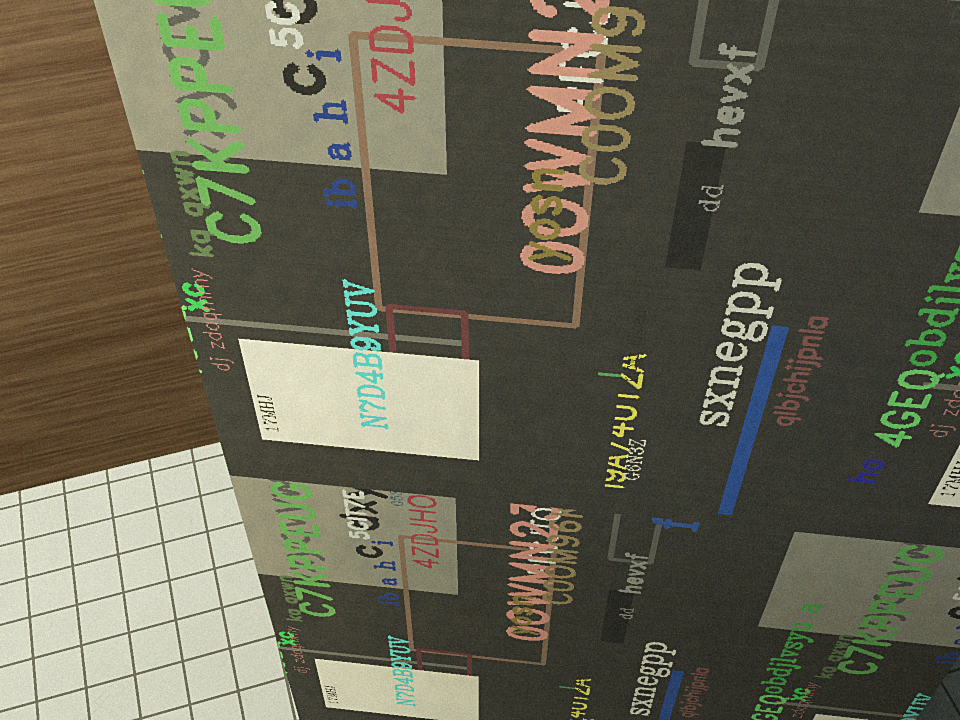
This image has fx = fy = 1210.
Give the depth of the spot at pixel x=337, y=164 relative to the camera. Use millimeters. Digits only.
222
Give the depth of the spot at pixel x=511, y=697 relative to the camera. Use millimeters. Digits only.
394
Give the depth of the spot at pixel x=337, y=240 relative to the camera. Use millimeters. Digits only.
238
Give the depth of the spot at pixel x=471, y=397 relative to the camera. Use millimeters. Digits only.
272
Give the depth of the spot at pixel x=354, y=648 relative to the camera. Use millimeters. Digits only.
379
